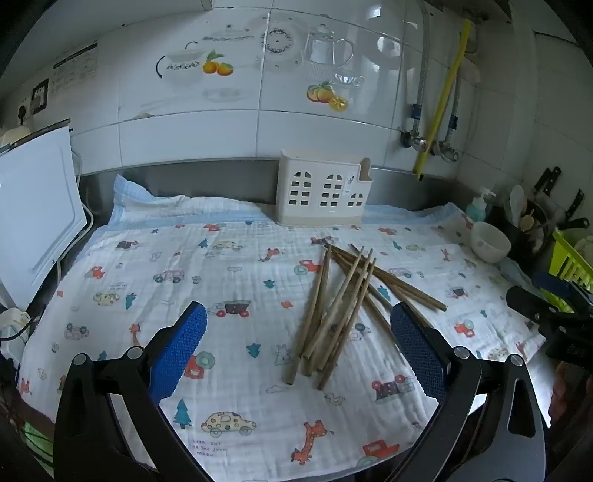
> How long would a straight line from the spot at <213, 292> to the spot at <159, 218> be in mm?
258 mm.
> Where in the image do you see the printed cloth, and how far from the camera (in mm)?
<230, 260>, 352 mm
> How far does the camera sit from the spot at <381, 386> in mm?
201 mm.
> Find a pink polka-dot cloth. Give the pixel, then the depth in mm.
The camera can't see the pink polka-dot cloth from here.
